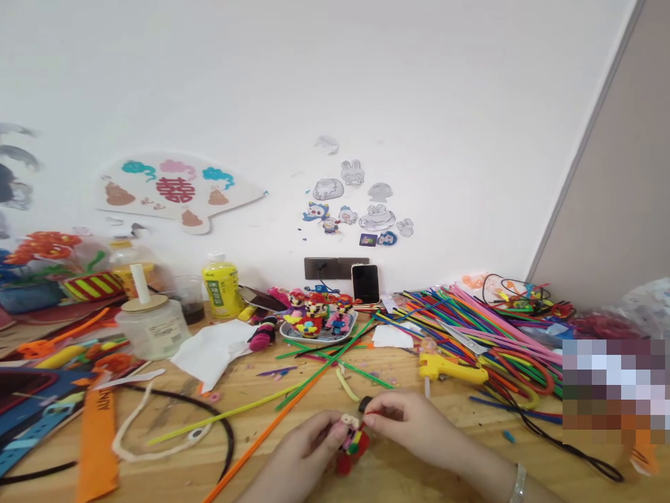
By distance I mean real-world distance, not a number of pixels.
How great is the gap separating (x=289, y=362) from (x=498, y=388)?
0.357 m

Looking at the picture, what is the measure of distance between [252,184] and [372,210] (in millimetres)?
278

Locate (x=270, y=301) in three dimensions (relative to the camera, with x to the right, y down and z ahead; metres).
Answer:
(-0.144, 0.155, 0.575)

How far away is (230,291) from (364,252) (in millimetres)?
333

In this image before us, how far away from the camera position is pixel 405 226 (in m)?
0.561

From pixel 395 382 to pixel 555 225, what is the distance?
2.216 feet

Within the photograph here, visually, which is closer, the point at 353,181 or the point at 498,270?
the point at 353,181

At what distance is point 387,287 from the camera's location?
642 mm

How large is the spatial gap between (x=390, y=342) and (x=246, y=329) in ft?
1.007

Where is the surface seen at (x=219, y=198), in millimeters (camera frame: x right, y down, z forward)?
(-245, -158, 566)

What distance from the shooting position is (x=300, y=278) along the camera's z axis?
650 millimetres

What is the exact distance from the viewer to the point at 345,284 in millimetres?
656

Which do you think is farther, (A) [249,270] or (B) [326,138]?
(A) [249,270]

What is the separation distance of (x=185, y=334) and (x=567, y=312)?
32.91 inches

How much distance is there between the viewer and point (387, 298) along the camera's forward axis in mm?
612

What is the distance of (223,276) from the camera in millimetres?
555

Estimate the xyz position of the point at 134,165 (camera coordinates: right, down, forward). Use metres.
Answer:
(-0.380, -0.224, 0.540)

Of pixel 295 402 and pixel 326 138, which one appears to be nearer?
pixel 295 402

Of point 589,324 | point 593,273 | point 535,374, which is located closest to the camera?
point 535,374

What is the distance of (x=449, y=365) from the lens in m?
0.343

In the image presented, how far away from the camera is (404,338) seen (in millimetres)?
450

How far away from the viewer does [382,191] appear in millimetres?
531

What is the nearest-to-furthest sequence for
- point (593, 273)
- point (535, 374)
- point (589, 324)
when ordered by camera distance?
point (535, 374) < point (589, 324) < point (593, 273)
